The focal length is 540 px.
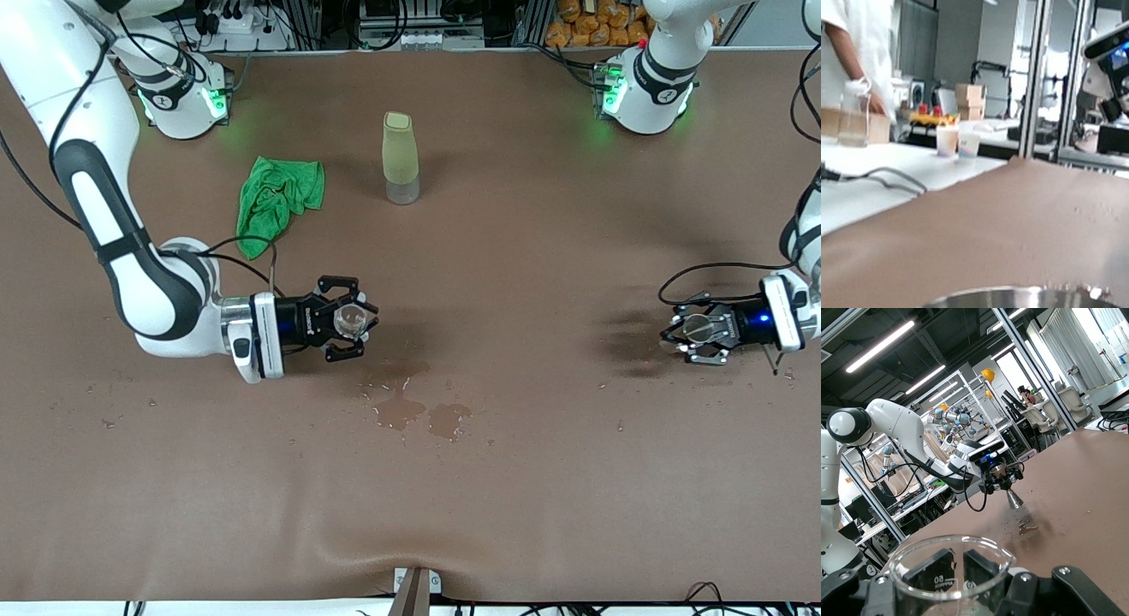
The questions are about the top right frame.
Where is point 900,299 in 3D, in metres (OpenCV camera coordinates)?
(-0.078, 0.155, 0.589)

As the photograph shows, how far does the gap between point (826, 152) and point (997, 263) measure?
38.07 inches

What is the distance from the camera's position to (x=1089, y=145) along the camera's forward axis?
101.84 inches

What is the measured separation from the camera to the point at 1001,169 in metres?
1.549

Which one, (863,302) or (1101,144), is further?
(1101,144)

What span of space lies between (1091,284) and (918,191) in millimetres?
559

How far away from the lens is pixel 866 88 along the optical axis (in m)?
1.733

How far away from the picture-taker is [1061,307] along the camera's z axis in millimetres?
134

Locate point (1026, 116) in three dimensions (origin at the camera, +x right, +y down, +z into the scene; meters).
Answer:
(0.171, -0.122, 1.791)

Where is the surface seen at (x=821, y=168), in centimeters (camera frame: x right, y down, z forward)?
(-31.1, 3.2, 119.8)

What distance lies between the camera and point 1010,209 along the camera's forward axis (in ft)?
3.466

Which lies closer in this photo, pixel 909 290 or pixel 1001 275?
pixel 909 290

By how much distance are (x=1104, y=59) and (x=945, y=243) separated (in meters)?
0.364

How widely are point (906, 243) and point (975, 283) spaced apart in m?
0.170

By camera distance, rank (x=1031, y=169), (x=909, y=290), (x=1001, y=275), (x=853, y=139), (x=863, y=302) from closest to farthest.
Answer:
(x=863, y=302)
(x=909, y=290)
(x=1001, y=275)
(x=1031, y=169)
(x=853, y=139)

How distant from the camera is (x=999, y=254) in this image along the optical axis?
776 millimetres

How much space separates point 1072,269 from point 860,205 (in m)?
0.452

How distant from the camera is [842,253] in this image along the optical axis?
70.7 cm

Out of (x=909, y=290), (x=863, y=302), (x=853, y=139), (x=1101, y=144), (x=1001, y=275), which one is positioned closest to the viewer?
(x=863, y=302)

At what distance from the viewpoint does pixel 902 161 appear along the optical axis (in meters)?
1.562

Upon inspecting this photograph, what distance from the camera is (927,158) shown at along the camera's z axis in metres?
1.673

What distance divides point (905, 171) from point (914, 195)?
27.4 centimetres
